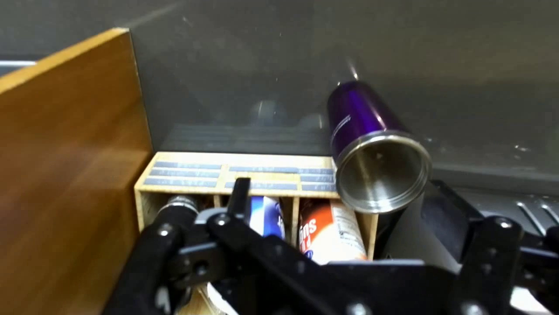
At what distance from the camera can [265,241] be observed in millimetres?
96

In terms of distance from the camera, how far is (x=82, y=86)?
0.948ft

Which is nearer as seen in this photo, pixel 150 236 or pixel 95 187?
pixel 150 236

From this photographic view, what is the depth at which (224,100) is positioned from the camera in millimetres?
416

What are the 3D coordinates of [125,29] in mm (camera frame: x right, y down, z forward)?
(-179, -148, 372)

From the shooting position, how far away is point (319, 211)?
1.305ft

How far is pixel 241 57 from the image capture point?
386 mm

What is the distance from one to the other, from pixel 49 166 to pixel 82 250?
0.305 ft

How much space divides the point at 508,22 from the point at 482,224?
342 mm

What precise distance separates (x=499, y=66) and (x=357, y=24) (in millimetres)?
178

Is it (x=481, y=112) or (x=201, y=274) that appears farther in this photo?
(x=481, y=112)

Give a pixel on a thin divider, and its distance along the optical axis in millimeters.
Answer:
(295, 221), 405 millimeters

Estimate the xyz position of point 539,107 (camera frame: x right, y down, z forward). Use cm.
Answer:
(32.6, -6.3, 40.4)

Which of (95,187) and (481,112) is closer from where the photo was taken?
(95,187)

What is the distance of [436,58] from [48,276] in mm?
442

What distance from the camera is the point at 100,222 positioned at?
0.328m

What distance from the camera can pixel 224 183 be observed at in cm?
39.8

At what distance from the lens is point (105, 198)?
336mm
